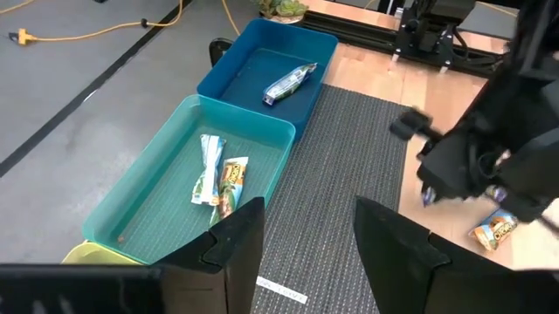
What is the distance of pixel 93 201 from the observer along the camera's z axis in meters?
1.287

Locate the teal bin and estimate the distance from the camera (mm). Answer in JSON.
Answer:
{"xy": [149, 194], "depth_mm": 420}

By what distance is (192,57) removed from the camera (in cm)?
192.1

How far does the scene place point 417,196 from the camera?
44.2cm

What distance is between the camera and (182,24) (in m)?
2.143

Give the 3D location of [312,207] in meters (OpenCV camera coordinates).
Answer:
(0.045, 0.071, 0.424)

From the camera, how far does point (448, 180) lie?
0.955ft

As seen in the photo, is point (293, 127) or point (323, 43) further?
point (323, 43)

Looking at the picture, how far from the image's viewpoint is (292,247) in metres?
0.388

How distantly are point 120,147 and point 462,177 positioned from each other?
156.5 centimetres

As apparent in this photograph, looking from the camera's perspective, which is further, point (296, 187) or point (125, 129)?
point (125, 129)

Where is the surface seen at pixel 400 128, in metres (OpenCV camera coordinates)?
(0.154, -0.041, 0.367)

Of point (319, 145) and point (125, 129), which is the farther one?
point (125, 129)

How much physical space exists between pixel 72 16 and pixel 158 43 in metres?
0.813

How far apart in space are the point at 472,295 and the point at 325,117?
1.632 ft

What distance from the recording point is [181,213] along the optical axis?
1.336 ft

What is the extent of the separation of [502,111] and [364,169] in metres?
0.229

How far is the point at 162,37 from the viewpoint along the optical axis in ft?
6.713
